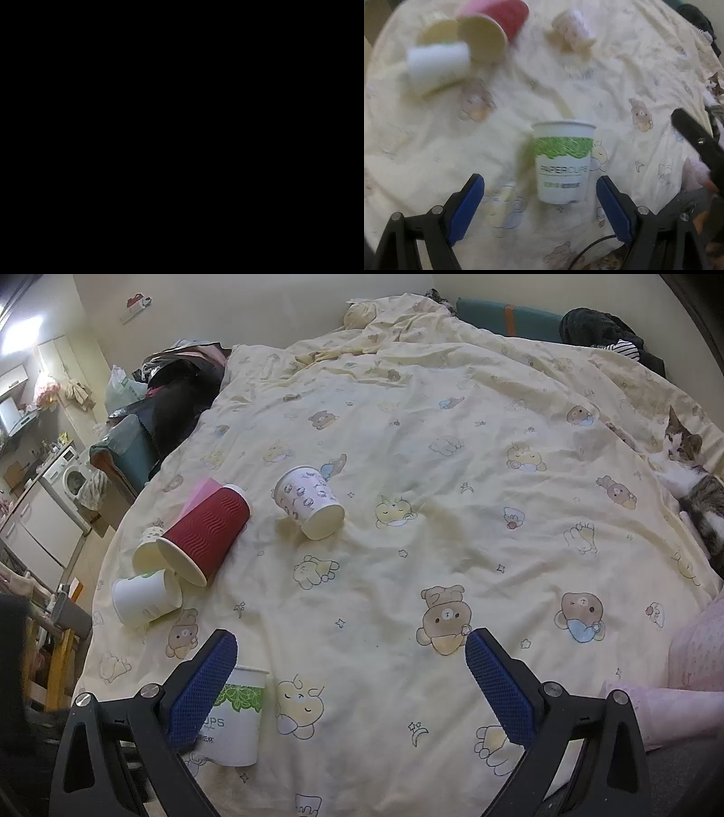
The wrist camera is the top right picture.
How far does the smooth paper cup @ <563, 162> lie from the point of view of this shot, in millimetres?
I'd say 148mm.
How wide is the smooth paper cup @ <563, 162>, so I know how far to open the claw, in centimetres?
5.6cm wide.
